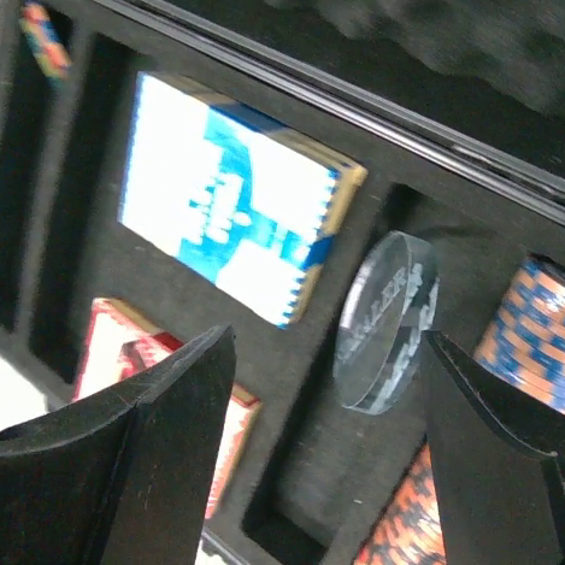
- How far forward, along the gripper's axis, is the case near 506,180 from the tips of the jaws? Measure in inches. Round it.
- Approx. 2 inches
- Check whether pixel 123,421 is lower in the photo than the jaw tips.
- Yes
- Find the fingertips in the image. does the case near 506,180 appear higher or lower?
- Higher
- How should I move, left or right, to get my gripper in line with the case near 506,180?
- Right
